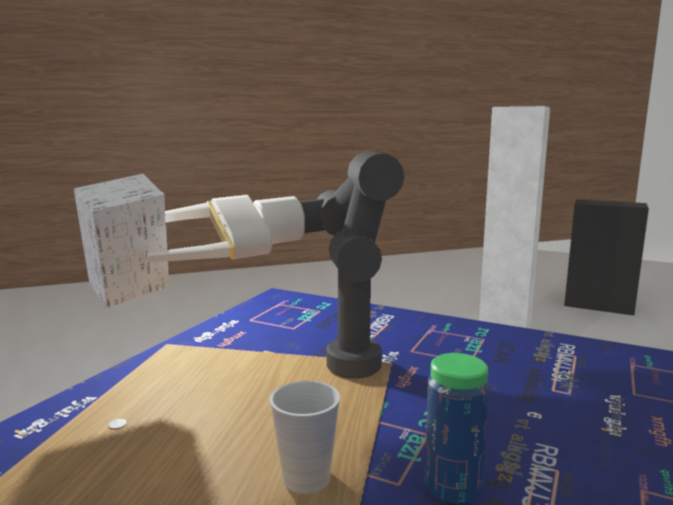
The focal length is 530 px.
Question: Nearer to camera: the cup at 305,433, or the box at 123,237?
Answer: the cup

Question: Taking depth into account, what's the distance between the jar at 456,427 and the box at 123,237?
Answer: 18.4 inches

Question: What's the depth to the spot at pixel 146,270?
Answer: 29.1 inches

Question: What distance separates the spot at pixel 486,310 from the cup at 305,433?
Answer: 79.9 inches

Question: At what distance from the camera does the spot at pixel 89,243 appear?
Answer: 27.4 inches

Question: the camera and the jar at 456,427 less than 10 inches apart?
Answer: no

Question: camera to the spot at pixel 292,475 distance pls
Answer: 21.7 inches

